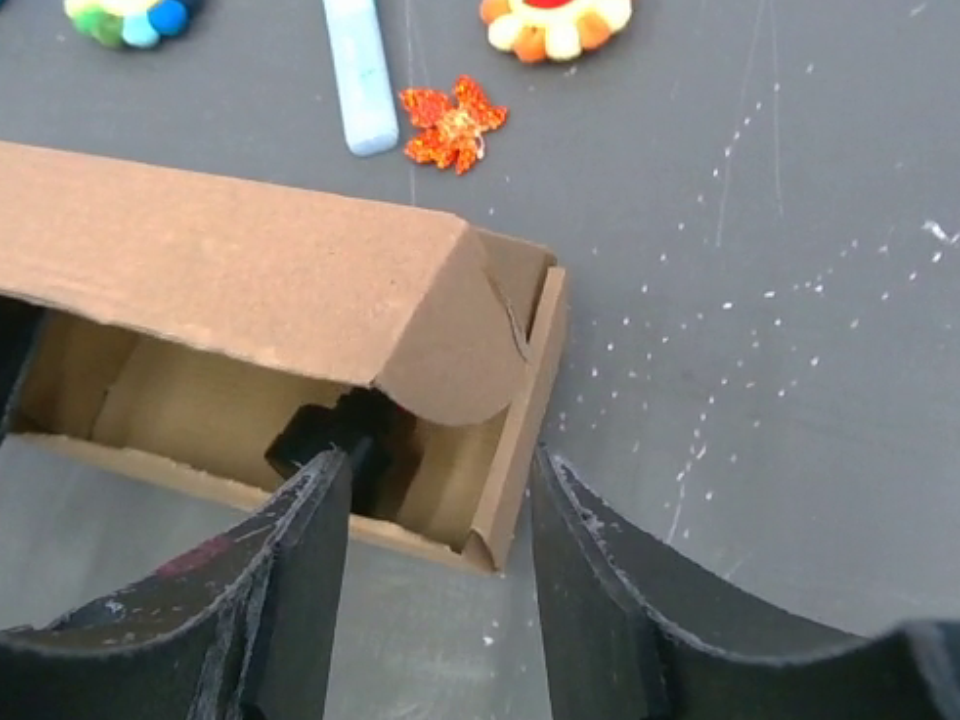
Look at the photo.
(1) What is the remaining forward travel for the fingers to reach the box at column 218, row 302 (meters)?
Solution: around 0.031 m
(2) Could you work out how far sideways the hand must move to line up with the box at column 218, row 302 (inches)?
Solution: left by 1.8 in
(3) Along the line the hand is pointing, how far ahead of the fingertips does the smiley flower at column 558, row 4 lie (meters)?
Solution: around 0.246 m
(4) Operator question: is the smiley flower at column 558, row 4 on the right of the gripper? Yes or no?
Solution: yes
